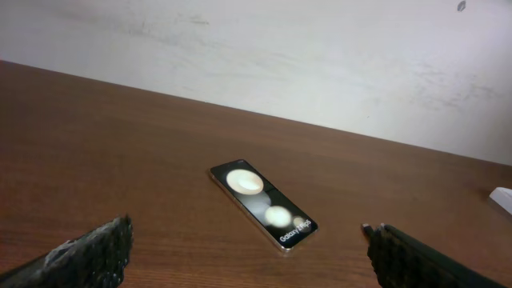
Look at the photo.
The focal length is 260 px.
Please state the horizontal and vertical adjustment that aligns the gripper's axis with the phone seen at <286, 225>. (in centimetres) 4.0 centimetres right and 17.0 centimetres down
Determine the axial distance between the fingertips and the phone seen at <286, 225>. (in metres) around 0.186 metres
